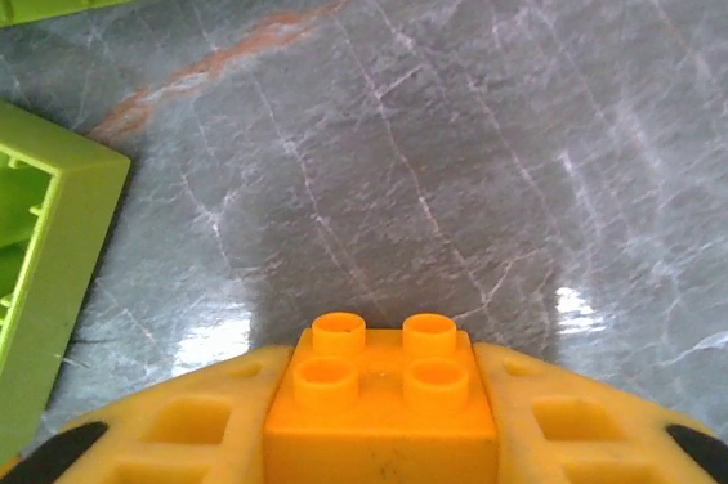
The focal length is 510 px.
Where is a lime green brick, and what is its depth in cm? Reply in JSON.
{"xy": [34, 278], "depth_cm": 7.8}
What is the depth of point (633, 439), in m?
0.062
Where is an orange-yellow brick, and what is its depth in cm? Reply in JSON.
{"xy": [380, 409], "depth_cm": 7.1}
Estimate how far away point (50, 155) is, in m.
0.078
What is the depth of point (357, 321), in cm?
8.9
